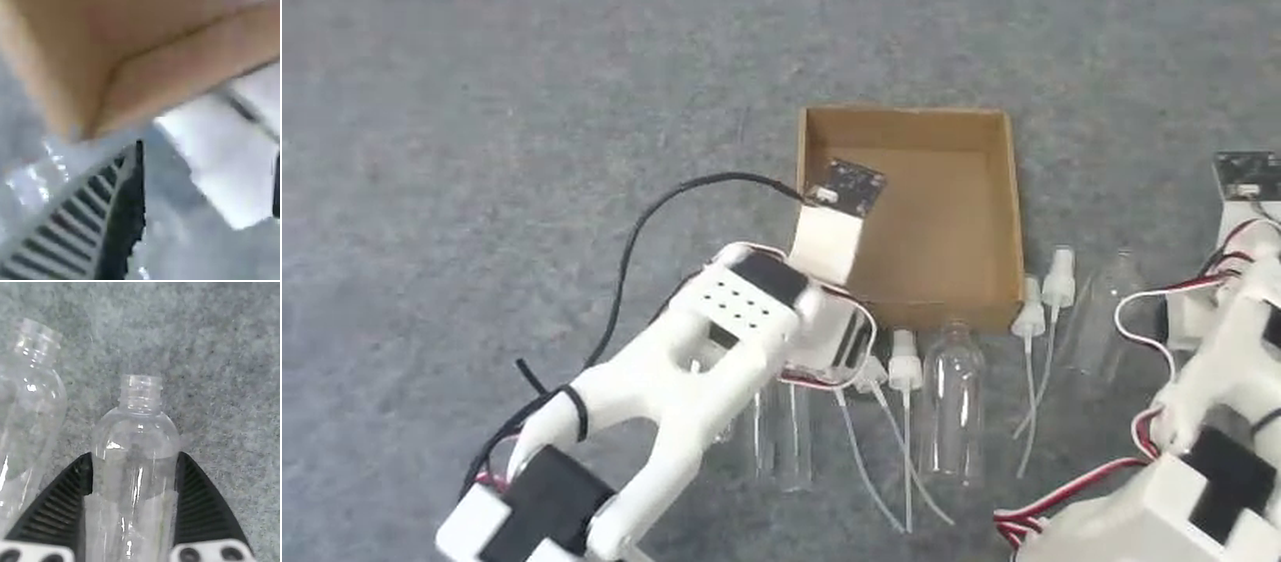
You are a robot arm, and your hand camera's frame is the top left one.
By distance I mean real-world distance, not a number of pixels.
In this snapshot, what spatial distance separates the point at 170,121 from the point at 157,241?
0.04m

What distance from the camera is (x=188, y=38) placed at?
0.14 metres

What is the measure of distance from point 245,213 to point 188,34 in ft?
0.16

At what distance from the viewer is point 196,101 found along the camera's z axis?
0.14 meters

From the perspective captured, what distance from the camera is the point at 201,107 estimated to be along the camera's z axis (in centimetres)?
14.0

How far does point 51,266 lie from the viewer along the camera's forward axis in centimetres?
9.8

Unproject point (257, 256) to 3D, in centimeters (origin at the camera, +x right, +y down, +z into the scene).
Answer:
(3.3, 3.3, 15.5)

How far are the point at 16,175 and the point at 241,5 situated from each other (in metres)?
0.08

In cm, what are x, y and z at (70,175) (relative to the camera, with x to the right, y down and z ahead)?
(-1.9, 1.0, 15.5)

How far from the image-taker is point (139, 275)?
0.16 m

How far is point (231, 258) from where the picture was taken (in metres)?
0.16

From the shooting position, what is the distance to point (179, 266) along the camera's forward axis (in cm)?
16.0

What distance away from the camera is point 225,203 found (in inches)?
5.72

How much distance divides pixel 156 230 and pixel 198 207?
14 mm

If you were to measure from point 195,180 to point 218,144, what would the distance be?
0.01 m

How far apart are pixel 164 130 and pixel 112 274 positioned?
0.05m

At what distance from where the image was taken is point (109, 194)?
11.8 centimetres

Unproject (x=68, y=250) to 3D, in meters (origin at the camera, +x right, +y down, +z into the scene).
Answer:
(-0.012, 0.020, 0.102)
